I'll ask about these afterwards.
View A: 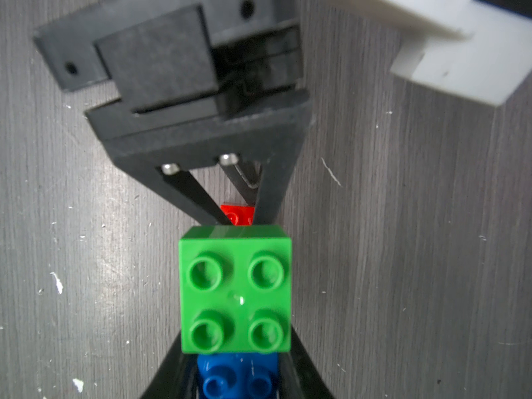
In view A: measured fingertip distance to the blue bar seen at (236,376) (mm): 18
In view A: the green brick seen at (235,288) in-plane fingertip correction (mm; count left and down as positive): (4, -37)
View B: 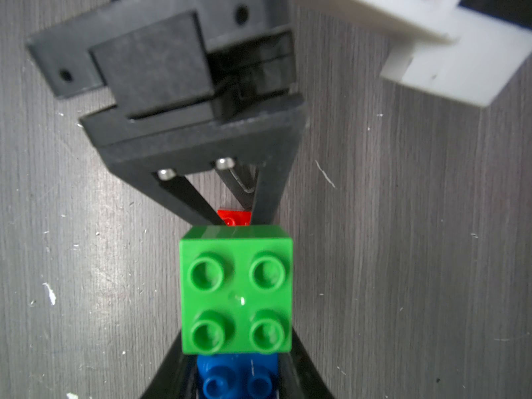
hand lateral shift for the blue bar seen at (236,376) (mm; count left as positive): 4
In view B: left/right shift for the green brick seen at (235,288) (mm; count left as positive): 4
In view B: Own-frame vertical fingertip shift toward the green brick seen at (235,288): up
